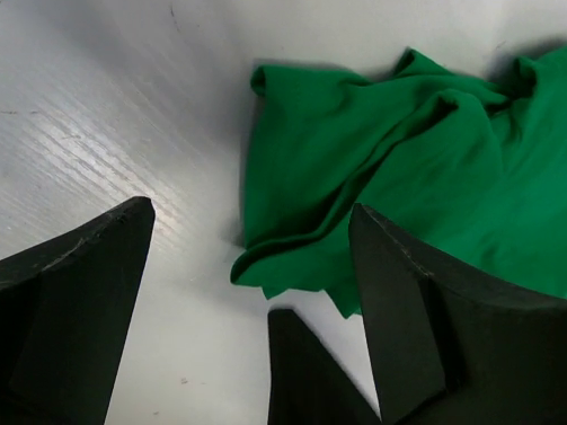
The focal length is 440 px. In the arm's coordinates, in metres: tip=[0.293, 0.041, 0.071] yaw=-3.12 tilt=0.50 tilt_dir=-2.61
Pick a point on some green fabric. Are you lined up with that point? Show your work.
Green fabric: at (506, 174)
Spot straight below the gripper: (194, 122)
Error right in the picture ≈ 0.173 m
Error up in the picture ≈ -0.060 m
Picture right, in the arm's axes = (cos(yaw), sin(yaw)) = (cos(-3.12), sin(-3.12)) = (-1.000, -0.022)
Picture up, in the arm's axes = (-sin(yaw), cos(yaw)) = (0.022, -1.000)
Move = error right · picture right + error up · picture up = 0.173 · (-1.000, -0.022) + (-0.060) · (0.022, -1.000) = (-0.174, 0.056) m
Target = tip + move = (0.293, 0.041) + (-0.174, 0.056) = (0.119, 0.097) m
Length of the move = √((-0.174)² + 0.056²) = 0.183 m
Lined up (within 0.02 m)? 0.183 ≥ 0.02, so no
